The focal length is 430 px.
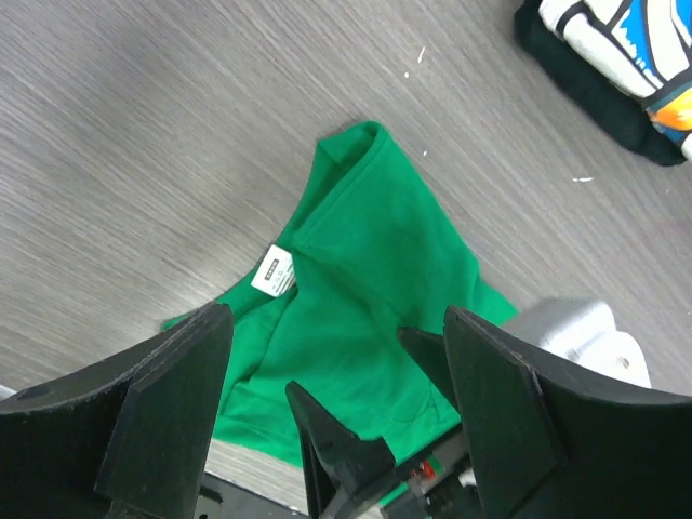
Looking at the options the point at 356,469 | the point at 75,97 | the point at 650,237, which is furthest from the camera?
the point at 650,237

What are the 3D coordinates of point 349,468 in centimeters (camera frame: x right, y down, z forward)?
(0.1, 7.6, 15.6)

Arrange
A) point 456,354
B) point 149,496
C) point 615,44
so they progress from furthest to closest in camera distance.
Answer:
point 615,44 > point 456,354 > point 149,496

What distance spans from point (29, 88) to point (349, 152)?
0.18 metres

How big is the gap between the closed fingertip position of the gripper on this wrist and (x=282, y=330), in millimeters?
151

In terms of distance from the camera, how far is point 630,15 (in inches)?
9.68

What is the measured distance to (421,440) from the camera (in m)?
0.37

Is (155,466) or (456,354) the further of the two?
(456,354)

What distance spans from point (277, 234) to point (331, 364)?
0.10 meters

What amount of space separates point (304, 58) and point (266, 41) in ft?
0.08

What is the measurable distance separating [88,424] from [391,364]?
27.3 cm

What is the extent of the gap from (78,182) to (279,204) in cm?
11.8

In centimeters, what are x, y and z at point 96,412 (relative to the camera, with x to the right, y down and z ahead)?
(-4.0, 2.4, 6.7)

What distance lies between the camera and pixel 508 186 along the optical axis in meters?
0.34

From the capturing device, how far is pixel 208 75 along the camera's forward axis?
25.3cm

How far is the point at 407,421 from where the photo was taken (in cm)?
34.8

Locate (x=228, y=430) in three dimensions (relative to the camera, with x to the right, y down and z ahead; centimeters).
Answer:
(-8.5, 12.1, 30.2)

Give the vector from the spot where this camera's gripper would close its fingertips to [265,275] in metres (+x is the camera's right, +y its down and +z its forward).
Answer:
(-0.051, -0.009, 0.132)

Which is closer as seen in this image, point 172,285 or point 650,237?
point 172,285

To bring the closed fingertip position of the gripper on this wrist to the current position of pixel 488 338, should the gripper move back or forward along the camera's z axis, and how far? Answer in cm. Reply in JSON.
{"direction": "back", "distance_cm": 4.3}

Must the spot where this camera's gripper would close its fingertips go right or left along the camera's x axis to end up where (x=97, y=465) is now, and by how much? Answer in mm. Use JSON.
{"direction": "left", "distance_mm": 37}

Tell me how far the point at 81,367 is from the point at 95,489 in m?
0.24

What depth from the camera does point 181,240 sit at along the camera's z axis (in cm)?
26.9

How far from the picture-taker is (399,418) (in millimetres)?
345

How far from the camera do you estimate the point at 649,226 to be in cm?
41.1

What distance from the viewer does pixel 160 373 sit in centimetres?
9.0
